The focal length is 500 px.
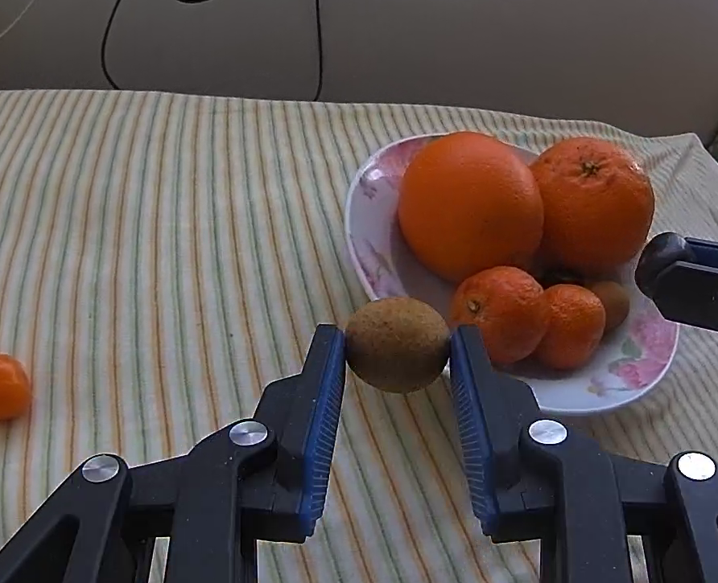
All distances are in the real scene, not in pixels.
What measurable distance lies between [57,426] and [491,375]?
151mm

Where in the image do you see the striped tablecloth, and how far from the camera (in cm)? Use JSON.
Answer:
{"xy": [126, 193], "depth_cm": 22.8}

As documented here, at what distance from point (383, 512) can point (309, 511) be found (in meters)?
0.099

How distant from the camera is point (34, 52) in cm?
38.5

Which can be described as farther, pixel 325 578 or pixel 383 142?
pixel 383 142

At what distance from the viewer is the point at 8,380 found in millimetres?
144

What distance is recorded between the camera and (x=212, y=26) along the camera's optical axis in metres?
0.424

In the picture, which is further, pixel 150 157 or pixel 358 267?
pixel 150 157

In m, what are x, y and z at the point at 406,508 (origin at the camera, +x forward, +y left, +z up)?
(0.163, -0.015, -0.078)

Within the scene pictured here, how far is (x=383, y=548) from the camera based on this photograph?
0.500 feet

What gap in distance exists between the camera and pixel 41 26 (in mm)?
368

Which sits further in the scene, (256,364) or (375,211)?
(375,211)

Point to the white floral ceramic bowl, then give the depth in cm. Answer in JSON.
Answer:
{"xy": [364, 233], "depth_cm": 20.8}

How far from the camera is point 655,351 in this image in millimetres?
199

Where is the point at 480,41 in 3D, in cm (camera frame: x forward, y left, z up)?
(50.4, -13.8, 28.5)

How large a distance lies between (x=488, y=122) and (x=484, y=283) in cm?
21.6

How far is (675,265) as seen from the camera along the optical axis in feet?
0.412

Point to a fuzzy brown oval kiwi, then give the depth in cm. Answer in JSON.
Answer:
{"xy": [398, 343], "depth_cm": 11.6}

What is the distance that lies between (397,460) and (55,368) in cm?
13.5

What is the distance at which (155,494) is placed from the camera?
2.84 inches
